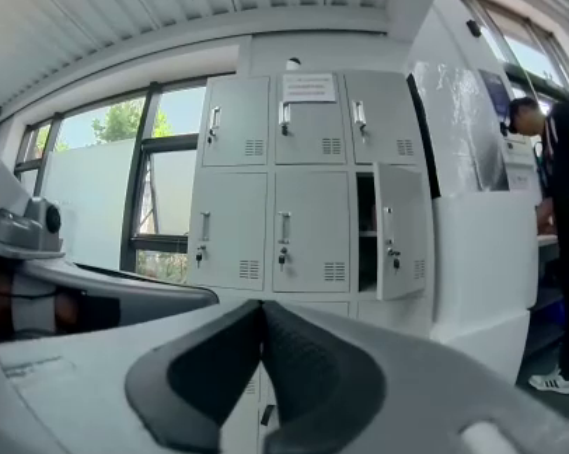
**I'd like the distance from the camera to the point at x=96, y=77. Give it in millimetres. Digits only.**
1426

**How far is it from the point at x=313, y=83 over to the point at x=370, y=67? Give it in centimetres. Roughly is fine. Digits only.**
90

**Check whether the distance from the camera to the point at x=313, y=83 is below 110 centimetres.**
yep

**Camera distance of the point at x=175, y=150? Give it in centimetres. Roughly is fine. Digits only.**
164

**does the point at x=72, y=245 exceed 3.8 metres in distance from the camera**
nope

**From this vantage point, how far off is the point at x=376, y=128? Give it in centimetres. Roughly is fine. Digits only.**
74

